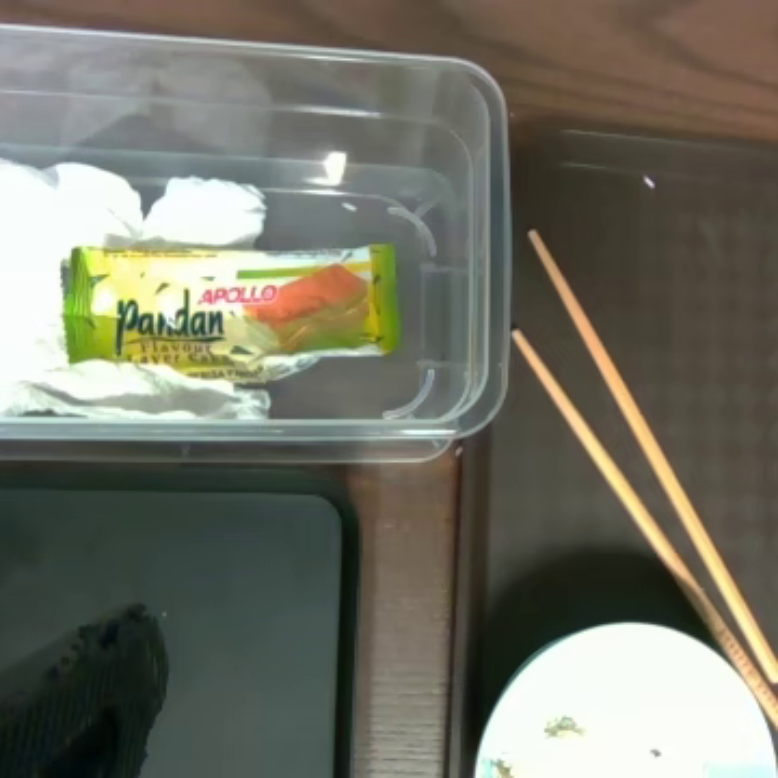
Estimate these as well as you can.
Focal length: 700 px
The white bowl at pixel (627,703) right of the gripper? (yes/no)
yes
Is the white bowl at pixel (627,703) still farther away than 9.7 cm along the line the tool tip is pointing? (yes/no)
yes
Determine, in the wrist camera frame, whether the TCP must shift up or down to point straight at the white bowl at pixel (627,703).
down
